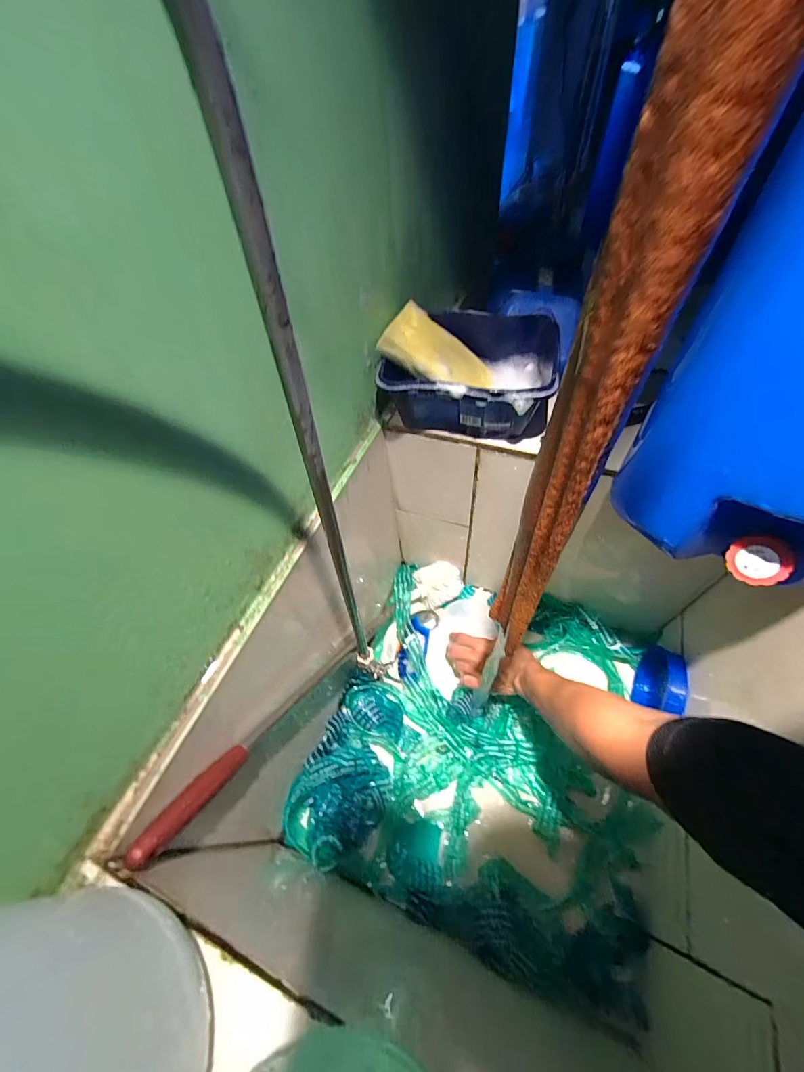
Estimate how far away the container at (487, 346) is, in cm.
48.1
